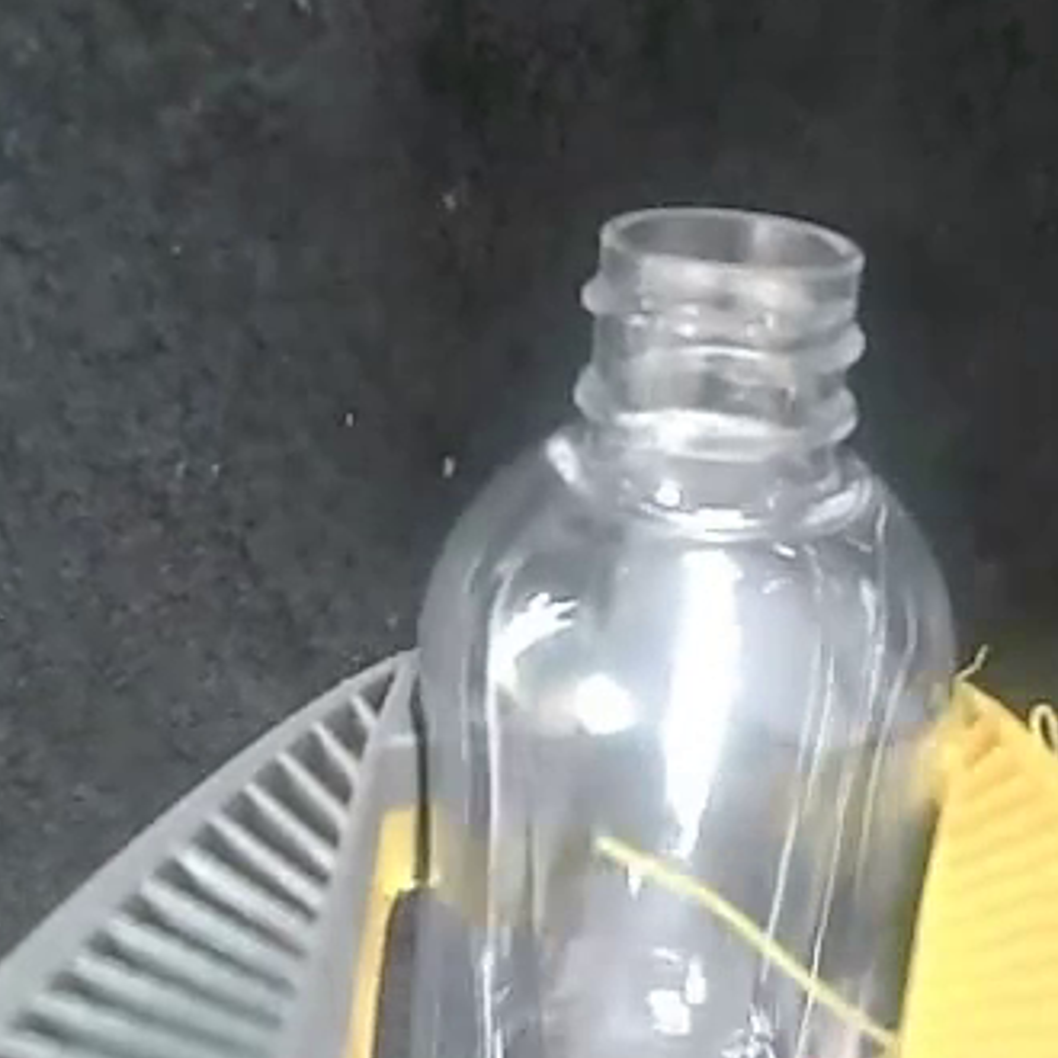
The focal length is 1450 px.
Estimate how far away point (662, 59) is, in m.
0.118
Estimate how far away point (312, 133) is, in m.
0.122
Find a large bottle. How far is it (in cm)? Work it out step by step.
Location: (684, 636)
Edges: (431, 743), (918, 755)
Size in pixels = √((918 - 431)² + (755 - 743)²) = 487 px
Physical size ≈ 3.8 cm
Distance = focal length · physical size / size in pixels = 1450 · 3.8 / 487 = 11.3 cm
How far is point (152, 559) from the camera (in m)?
0.137
